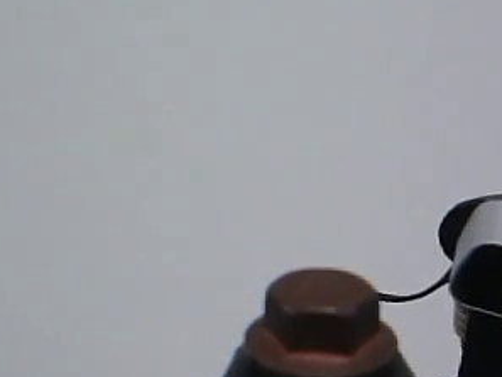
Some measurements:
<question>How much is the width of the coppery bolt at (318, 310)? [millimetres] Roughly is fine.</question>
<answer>15mm</answer>
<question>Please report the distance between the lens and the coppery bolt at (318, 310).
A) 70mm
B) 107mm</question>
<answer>B</answer>
